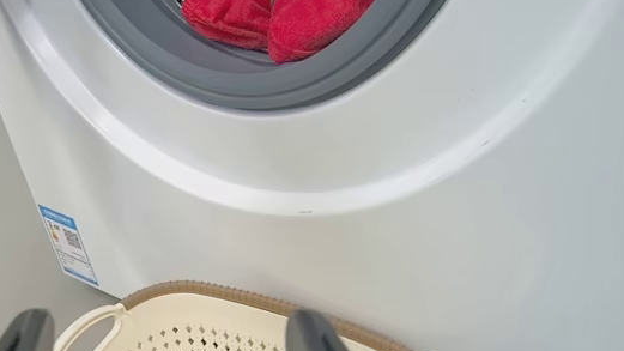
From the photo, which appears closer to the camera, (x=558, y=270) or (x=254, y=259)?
(x=558, y=270)

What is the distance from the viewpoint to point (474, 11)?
1.123 feet

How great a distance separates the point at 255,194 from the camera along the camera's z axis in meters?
0.47

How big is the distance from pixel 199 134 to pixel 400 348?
0.22 meters

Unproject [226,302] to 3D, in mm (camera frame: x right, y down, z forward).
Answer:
(-71, 109, 499)

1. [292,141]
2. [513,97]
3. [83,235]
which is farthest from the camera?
[83,235]

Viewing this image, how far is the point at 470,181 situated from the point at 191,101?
0.21 meters

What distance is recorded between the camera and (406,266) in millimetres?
419

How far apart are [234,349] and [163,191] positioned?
15.5cm

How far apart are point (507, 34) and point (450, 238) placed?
0.12 metres

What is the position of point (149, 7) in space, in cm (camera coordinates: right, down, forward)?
(-13.0, -13.7, 47.2)

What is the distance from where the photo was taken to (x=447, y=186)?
1.234 feet

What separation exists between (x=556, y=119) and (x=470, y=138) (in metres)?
0.05

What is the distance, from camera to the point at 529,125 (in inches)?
13.20

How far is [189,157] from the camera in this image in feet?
1.61

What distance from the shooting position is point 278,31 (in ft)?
1.54

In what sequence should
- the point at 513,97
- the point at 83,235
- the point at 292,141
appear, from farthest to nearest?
the point at 83,235
the point at 292,141
the point at 513,97

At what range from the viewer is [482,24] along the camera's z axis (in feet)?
1.13

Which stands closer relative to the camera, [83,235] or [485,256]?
[485,256]

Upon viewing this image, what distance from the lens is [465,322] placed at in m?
0.42

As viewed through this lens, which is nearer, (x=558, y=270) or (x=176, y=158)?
(x=558, y=270)

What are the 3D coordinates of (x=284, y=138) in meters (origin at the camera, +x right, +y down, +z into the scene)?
(-0.021, -0.027, 0.440)

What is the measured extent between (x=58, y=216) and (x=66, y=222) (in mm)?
11
